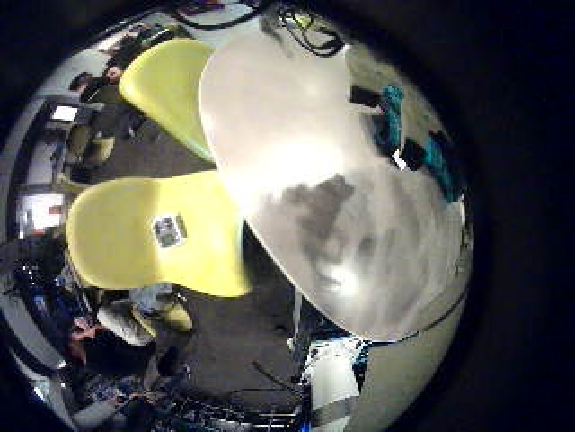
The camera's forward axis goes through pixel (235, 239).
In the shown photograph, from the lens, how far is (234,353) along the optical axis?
1.168 metres

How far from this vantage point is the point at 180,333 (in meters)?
1.163

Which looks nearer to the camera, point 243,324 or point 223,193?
point 223,193

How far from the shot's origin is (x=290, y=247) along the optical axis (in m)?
0.138

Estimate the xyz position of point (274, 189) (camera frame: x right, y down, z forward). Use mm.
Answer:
(43, -53, 135)

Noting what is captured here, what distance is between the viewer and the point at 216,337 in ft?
3.903

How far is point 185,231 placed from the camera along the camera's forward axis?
1.828 ft

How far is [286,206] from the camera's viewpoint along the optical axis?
13.3 centimetres

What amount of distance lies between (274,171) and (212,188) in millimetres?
395

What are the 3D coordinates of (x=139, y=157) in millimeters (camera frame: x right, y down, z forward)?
(-1072, -931, 1172)

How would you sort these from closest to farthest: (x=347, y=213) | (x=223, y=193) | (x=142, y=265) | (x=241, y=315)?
(x=347, y=213)
(x=223, y=193)
(x=142, y=265)
(x=241, y=315)

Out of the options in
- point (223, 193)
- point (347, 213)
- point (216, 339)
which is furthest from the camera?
point (216, 339)

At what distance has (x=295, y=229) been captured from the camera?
0.134m

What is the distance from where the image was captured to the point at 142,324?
0.785 metres

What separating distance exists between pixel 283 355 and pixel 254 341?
352mm

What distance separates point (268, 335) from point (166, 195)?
1.320 meters

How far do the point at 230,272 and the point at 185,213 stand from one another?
1.012 ft

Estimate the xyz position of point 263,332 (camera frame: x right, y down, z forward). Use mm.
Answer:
(261, 823, 1036)

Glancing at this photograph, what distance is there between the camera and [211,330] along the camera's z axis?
1.189 m

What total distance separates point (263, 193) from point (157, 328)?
125.9 centimetres

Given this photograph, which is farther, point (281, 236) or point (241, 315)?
point (241, 315)

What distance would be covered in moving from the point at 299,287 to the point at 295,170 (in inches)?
5.10

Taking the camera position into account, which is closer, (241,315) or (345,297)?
(345,297)
